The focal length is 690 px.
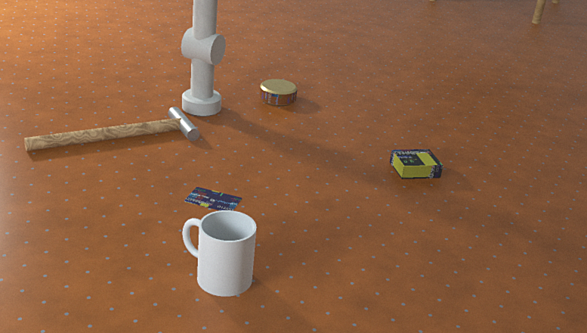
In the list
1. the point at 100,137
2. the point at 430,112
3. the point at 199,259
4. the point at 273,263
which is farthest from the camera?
the point at 430,112

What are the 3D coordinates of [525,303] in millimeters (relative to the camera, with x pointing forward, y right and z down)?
(1004, 338, 199)

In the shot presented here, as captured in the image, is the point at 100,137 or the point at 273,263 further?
the point at 100,137

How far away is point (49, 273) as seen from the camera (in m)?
0.959

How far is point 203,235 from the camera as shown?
3.023ft

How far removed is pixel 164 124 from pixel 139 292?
1.623 feet

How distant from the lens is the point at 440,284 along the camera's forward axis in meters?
1.024

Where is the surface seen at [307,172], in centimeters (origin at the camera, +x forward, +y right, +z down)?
(129.0, 2.6, 1.1)

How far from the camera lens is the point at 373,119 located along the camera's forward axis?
153.7 cm

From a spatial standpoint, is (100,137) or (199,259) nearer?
(199,259)

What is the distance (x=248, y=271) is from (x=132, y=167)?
39.5cm

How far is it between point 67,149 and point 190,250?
42.3 cm

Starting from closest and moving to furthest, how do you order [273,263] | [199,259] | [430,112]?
[199,259]
[273,263]
[430,112]

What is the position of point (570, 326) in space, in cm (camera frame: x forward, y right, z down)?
(96.6, 38.8, 22.4)

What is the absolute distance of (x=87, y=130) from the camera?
1299 millimetres

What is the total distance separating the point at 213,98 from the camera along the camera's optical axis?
4.816 ft

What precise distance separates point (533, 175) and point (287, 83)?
22.67 inches

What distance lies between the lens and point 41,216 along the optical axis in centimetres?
108.1

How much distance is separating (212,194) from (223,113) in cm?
34.0

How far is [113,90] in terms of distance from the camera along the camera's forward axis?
1540mm

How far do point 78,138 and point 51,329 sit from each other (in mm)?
504

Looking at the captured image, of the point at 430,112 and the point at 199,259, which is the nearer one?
the point at 199,259

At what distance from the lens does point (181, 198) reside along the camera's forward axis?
3.825 ft
